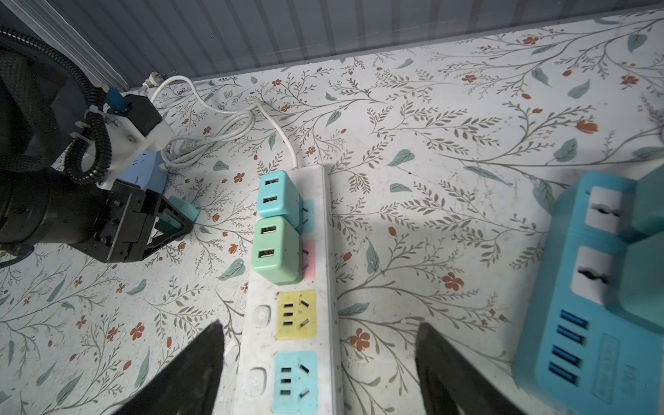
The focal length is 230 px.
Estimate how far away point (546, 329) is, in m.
0.14
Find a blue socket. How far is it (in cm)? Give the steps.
Pixel: (294, 380)
Edges: (274, 382), (317, 382)
Size in the image = 317 - 274 = 43 px
True size: about 3.2 cm
Depth = focal length * true size / size in the image = 230 * 3.2 / 43 = 17.1 cm
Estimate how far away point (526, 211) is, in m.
0.21
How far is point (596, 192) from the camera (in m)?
0.17
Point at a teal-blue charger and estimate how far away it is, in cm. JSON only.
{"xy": [277, 195], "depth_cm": 19.3}
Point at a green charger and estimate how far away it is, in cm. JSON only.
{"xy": [275, 251], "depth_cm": 16.9}
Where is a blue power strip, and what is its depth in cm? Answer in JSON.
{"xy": [592, 323], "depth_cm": 14.0}
